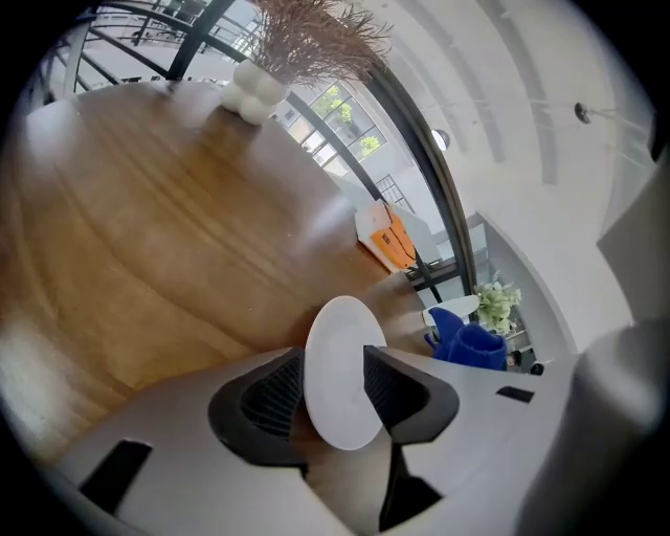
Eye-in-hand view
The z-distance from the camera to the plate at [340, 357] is 14.1 cm.
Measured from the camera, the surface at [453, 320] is 12.8 cm away.
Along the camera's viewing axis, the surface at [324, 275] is 18.0 cm out.
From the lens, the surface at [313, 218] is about 21.0 cm away.
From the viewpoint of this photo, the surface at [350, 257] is 25.0 cm away.
